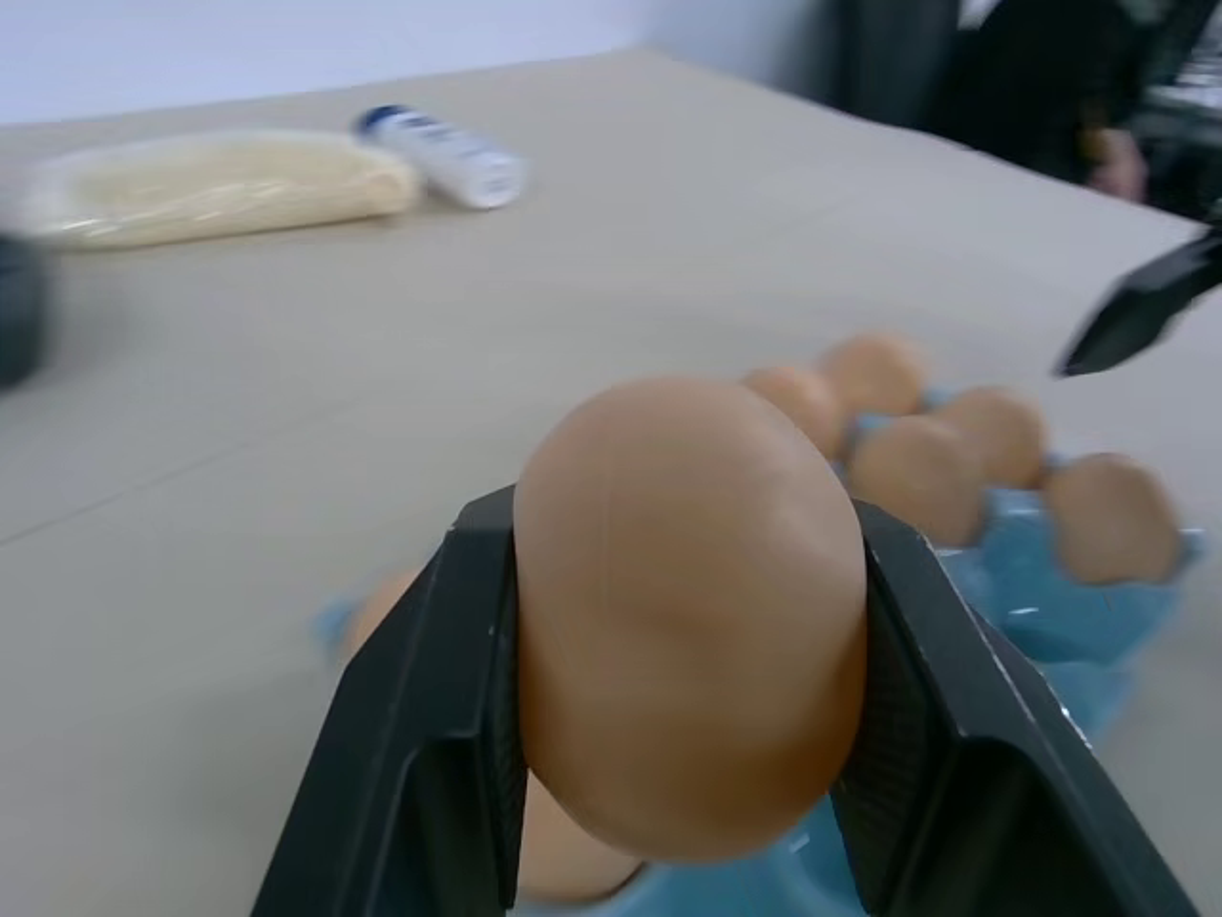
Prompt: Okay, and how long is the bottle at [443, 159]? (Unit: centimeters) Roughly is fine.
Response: 11 centimeters

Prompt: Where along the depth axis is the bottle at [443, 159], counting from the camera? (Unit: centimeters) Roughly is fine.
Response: 43 centimeters

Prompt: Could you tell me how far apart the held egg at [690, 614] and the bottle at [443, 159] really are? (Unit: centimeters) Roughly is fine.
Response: 43 centimeters

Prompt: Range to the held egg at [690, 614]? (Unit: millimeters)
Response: 66 millimeters

